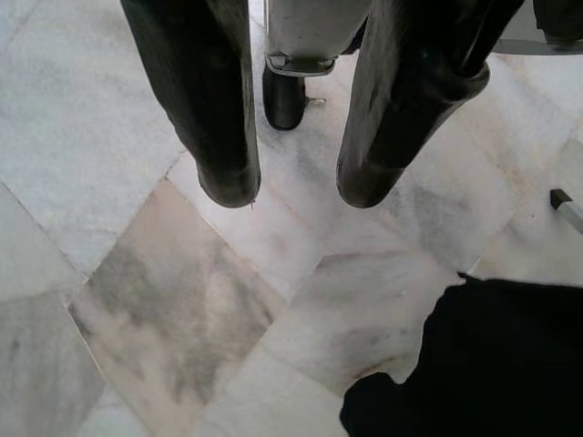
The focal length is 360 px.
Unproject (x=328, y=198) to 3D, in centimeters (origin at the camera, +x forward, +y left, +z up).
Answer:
(63.5, -6.2, 4.3)

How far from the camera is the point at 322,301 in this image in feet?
2.155

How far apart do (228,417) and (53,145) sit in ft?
1.867

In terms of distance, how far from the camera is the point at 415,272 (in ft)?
2.182

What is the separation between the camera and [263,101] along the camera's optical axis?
0.603 m

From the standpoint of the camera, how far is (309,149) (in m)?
0.623

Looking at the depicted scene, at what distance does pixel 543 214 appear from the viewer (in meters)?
0.674

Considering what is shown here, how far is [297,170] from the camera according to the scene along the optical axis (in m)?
0.625

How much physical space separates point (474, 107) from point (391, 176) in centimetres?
65.8

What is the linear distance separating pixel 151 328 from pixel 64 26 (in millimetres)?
520

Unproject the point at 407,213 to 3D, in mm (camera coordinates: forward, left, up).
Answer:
(651, -206, 18)

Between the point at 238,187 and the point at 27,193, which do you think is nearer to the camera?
the point at 238,187

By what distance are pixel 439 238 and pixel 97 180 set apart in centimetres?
60.8

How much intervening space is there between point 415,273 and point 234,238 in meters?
0.335

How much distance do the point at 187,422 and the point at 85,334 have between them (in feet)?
0.803

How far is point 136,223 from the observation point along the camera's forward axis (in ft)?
2.038

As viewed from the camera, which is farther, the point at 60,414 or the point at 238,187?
the point at 60,414

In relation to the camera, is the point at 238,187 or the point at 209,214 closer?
the point at 238,187

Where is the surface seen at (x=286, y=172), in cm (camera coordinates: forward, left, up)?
(62.4, 1.1, 8.8)

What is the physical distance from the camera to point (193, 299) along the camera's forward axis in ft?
2.103

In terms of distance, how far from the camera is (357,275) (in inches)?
25.85
